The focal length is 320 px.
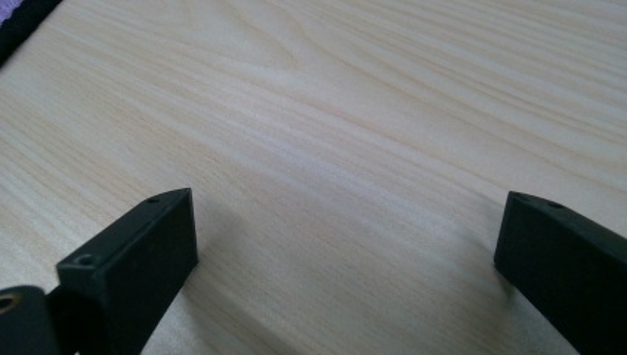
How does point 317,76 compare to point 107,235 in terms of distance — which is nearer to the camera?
point 107,235

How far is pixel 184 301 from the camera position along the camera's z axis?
0.09 m

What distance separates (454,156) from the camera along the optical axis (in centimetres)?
11.5

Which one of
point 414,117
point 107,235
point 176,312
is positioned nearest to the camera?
point 107,235

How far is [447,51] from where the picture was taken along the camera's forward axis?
0.14 meters

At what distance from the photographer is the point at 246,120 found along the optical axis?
12.3 centimetres

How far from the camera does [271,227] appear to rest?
103 millimetres

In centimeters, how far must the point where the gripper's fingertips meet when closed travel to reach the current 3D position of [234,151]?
4.1

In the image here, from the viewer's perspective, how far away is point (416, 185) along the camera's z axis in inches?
4.32

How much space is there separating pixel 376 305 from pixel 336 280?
0.044ft

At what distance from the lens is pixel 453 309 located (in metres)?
0.09

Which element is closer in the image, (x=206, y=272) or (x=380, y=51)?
(x=206, y=272)

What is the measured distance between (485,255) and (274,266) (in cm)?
6.5

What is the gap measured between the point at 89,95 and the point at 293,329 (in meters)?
0.12

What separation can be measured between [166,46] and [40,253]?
0.308 feet

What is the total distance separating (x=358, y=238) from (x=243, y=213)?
1.50 inches

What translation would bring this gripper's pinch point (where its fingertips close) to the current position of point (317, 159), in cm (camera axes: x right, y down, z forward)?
(-0.7, -1.3, 0.3)

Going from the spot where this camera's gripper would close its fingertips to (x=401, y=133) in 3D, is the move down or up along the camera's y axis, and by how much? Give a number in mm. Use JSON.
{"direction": "up", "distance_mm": 23}

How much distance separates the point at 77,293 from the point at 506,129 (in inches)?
5.34

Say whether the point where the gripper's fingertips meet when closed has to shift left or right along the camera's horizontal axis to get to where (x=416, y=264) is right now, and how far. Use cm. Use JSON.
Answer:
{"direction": "right", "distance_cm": 2.3}

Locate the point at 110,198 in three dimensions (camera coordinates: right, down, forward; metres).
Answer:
(-0.068, 0.007, 0.108)

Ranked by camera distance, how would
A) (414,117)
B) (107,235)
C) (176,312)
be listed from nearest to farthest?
(107,235) < (176,312) < (414,117)

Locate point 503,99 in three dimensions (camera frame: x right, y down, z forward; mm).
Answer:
(76, -31, 127)

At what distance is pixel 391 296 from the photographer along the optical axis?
9.3 cm

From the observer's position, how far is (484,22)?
5.84 inches

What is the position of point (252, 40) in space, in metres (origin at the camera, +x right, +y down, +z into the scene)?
(-0.027, -0.061, 0.143)

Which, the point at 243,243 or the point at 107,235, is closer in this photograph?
the point at 107,235
